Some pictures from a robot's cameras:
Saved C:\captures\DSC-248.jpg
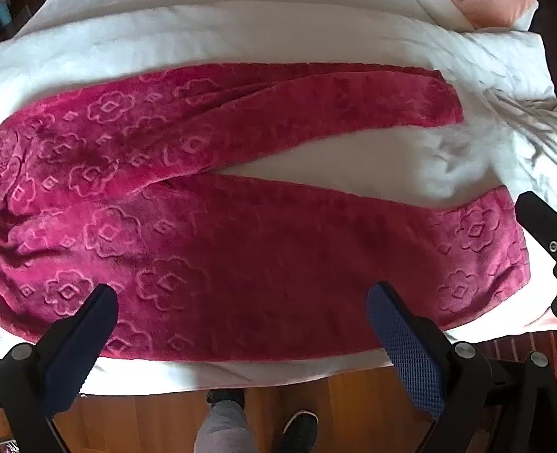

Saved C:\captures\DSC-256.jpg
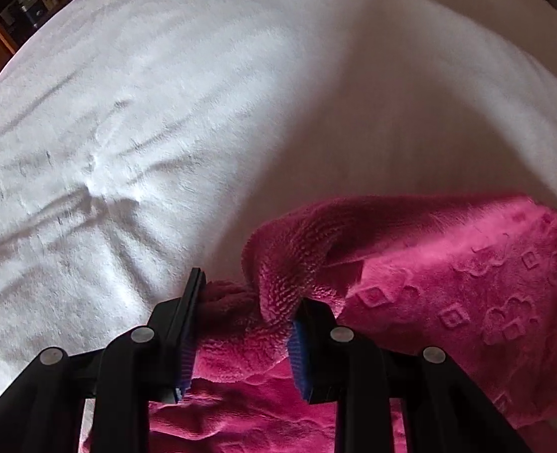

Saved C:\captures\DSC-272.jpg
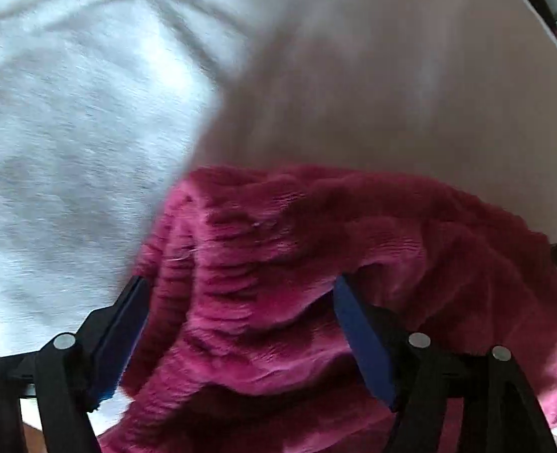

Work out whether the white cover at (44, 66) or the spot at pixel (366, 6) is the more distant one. spot at pixel (366, 6)
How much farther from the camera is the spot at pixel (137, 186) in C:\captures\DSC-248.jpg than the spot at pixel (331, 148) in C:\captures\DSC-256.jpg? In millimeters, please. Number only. 117
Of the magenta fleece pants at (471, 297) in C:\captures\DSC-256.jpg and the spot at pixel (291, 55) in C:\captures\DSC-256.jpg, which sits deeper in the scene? spot at pixel (291, 55) in C:\captures\DSC-256.jpg
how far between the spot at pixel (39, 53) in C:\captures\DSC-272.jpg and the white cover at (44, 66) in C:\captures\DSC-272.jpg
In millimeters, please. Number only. 14
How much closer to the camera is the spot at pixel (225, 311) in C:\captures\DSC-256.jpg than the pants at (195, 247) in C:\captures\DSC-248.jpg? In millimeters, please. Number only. 276
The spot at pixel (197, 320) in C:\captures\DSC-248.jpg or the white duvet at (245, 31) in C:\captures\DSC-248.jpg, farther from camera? white duvet at (245, 31) in C:\captures\DSC-248.jpg
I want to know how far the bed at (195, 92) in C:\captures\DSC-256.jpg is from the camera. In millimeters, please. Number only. 269
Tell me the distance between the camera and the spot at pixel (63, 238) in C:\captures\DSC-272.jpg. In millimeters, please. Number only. 152
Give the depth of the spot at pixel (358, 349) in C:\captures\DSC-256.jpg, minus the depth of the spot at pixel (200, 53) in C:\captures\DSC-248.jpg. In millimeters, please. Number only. -417
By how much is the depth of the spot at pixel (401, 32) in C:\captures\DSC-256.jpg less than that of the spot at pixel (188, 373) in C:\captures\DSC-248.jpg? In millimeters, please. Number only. 83
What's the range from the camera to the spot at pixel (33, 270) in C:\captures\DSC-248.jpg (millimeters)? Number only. 339
